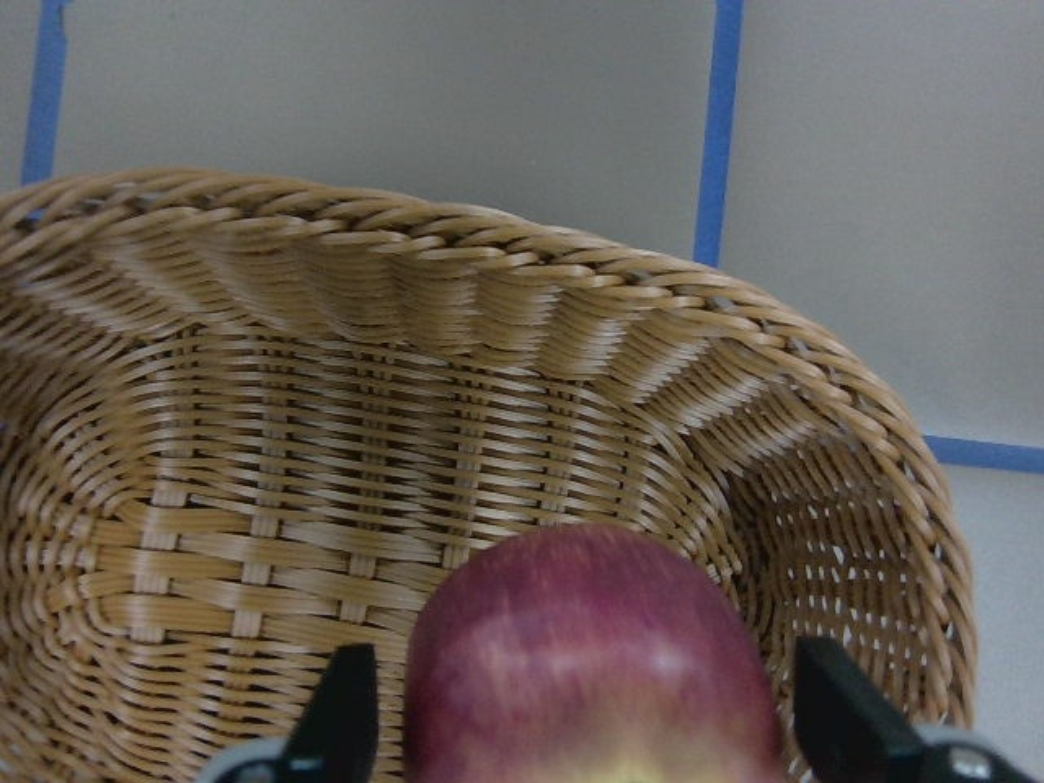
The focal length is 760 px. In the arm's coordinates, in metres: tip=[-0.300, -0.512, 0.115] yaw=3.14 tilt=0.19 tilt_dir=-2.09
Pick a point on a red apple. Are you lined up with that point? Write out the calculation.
Red apple: at (588, 654)
Spot straight below the gripper: (581, 664)
Gap right in the picture ≈ -0.002 m
Gap up in the picture ≈ 0.009 m
Picture right, in the arm's axes = (cos(yaw), sin(yaw)) = (cos(3.14), sin(3.14)) = (-1.000, 0.002)
Picture up, in the arm's axes = (-sin(yaw), cos(yaw)) = (-0.002, -1.000)
Move = gap right * picture right + gap up * picture up = -0.002 * (-1.000, 0.002) + 0.009 * (-0.002, -1.000) = (0.002, -0.009) m
New position = tip + move = (-0.300, -0.512) + (0.002, -0.009) = (-0.298, -0.521) m
Length of the move = sqrt(0.002^2 + (-0.009)^2) = 0.009 m
Lined up (within 0.02 m)? 0.009 < 0.02, so yes
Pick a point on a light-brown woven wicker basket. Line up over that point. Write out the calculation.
Light-brown woven wicker basket: at (488, 310)
Spot straight below the gripper: (581, 664)
Gap right in the picture ≈ -0.015 m
Gap up in the picture ≈ 0.086 m
Picture right, in the arm's axes = (cos(yaw), sin(yaw)) = (cos(3.14), sin(3.14)) = (-1.000, 0.002)
Picture up, in the arm's axes = (-sin(yaw), cos(yaw)) = (-0.002, -1.000)
Move = gap right * picture right + gap up * picture up = -0.015 * (-1.000, 0.002) + 0.086 * (-0.002, -1.000) = (0.015, -0.086) m
New position = tip + move = (-0.300, -0.512) + (0.015, -0.086) = (-0.285, -0.598) m
Length of the move = sqrt(0.015^2 + (-0.086)^2) = 0.087 m
Lined up already (within 0.02 m)? 0.087 >= 0.02, so no
